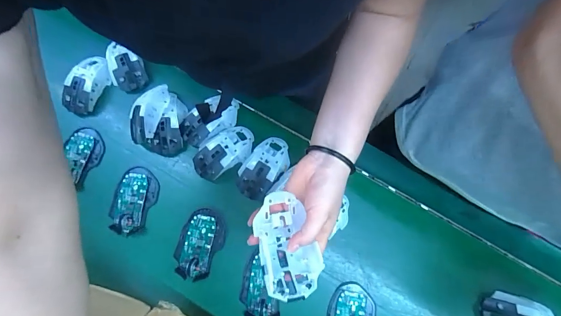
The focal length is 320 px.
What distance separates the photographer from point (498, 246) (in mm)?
539

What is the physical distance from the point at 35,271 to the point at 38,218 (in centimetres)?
4.1

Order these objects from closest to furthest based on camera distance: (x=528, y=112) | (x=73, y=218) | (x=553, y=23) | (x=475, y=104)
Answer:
(x=553, y=23)
(x=73, y=218)
(x=528, y=112)
(x=475, y=104)

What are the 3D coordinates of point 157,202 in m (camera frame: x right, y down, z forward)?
(-0.218, 0.078, 0.559)

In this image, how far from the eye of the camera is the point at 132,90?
23.33 inches

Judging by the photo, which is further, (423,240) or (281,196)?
(423,240)

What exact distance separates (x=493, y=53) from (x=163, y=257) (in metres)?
0.56

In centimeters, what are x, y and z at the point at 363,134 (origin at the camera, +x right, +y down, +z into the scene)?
(9.5, -2.7, 36.0)

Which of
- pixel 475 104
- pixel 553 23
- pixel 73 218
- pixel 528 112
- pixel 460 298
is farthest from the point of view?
pixel 460 298

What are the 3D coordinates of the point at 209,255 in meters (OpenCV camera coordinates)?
(-0.120, 0.165, 0.533)

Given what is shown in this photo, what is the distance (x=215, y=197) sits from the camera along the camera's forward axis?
56.5cm

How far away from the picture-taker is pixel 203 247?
1.744 ft

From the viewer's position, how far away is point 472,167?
404 millimetres

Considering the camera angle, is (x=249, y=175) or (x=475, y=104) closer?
(x=475, y=104)

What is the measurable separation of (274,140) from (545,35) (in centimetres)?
40.2

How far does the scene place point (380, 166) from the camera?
0.56 metres

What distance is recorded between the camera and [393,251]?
53.6cm

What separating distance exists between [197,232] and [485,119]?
0.45m

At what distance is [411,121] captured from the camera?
47.5 cm

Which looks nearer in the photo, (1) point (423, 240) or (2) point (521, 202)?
(2) point (521, 202)

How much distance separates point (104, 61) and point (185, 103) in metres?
0.17

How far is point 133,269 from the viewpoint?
0.53 metres

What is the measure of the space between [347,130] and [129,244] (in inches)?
16.65
